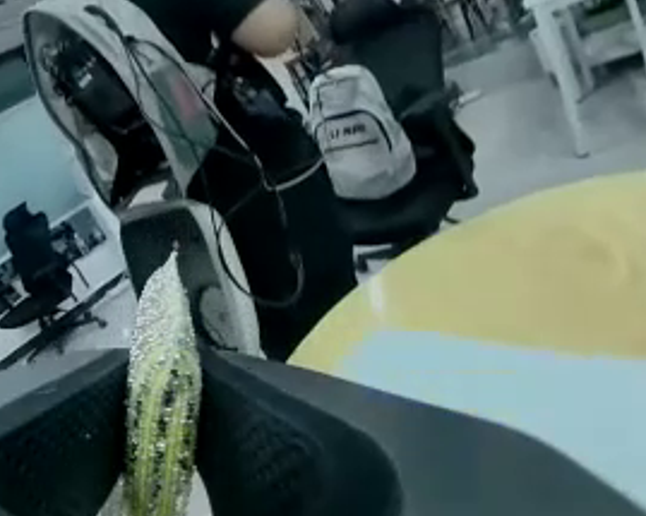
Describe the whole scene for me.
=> A dark two-fingered gripper holds a bumpy green object, pale and shiny toward its pointed tip, next to a rounded yellow and light blue surface. Behind it are black office chairs, one with a light grey backpack on it, and part of a person in dark clothing near some loose cables. The room looks like an office or lab and the view is tilted.
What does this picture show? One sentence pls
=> A gripper is holding a long, bumpy green object that looks like a vegetable in a room with office chairs and a grey backpack.
Q: distance between the point at (150, 450) and the spot at (385, 210)?
=> 125.1 centimeters
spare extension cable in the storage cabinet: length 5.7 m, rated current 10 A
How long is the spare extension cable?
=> The spare extension cable is 5.7 m long.
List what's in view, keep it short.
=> Gripper fingers, green bumpy object, yellow and blue surface, backpack, office chairs, cables, part of a person
